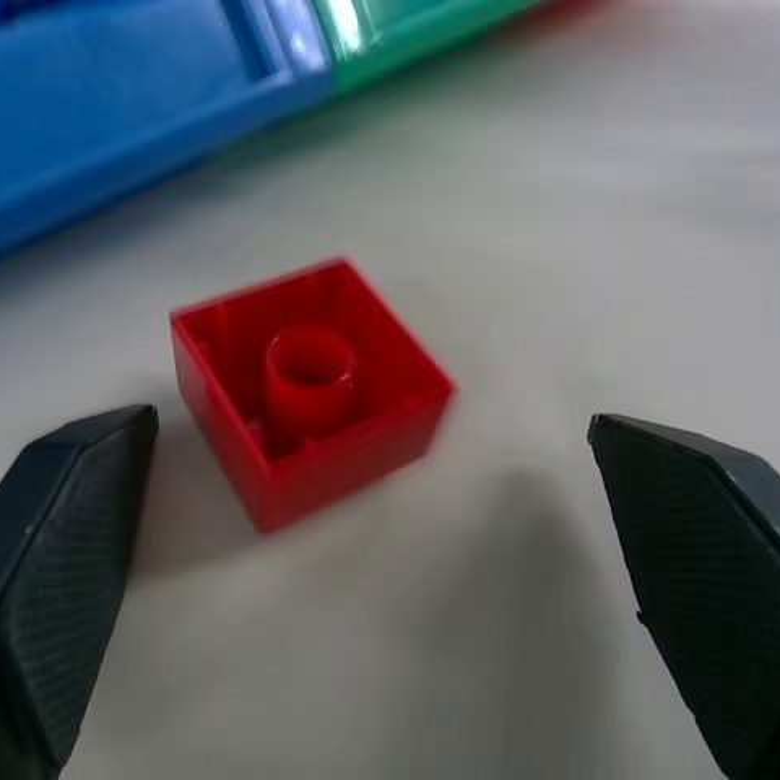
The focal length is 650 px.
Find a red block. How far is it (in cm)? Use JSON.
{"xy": [311, 390], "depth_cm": 8.9}
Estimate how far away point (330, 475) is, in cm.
9.2
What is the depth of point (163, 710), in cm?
8.1
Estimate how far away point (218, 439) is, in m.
0.10
